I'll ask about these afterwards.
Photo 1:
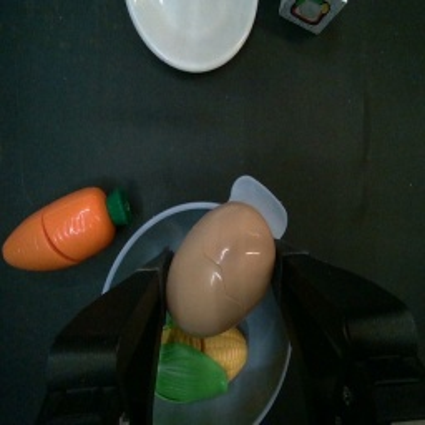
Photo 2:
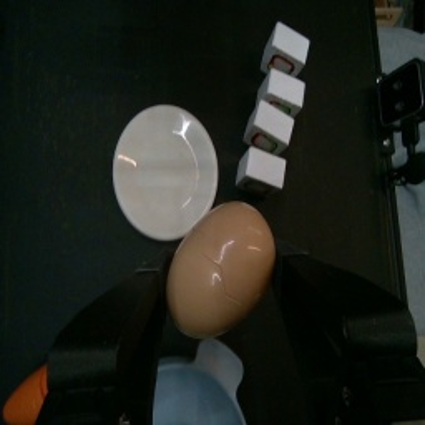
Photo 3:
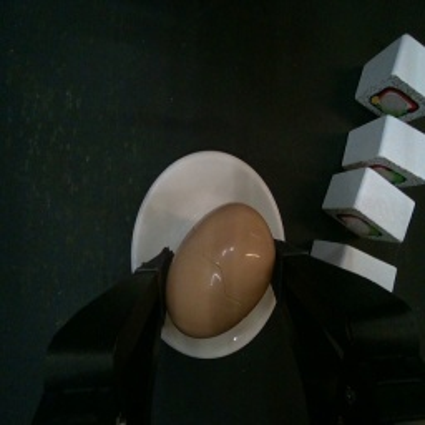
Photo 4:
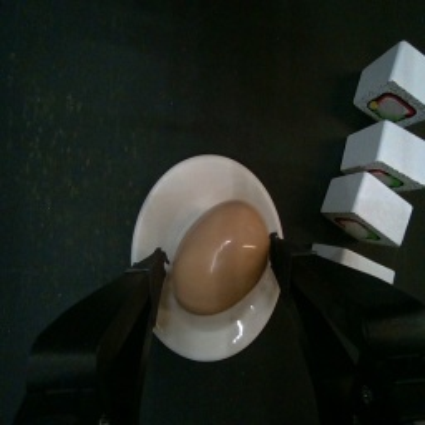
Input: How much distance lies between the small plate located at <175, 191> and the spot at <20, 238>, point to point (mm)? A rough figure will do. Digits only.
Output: 103
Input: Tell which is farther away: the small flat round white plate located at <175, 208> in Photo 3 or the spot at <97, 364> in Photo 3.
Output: small flat round white plate located at <175, 208> in Photo 3
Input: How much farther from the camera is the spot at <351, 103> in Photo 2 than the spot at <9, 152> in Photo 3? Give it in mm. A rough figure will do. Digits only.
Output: 150
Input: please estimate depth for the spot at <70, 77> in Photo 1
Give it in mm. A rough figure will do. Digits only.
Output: 192
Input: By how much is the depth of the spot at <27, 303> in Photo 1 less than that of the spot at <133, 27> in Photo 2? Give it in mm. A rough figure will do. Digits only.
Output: 80
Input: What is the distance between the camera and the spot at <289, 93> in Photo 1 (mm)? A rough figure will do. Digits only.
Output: 214
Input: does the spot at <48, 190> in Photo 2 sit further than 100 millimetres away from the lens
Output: Yes.
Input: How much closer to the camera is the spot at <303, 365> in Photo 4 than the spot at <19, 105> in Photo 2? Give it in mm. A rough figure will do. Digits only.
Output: 50
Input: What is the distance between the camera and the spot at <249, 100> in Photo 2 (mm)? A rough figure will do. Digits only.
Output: 292
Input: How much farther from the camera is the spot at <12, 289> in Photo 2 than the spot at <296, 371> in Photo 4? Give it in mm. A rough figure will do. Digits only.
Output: 34
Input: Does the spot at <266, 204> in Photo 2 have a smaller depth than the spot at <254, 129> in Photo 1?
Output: No.
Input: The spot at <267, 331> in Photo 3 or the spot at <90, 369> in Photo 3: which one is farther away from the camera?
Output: spot at <267, 331> in Photo 3
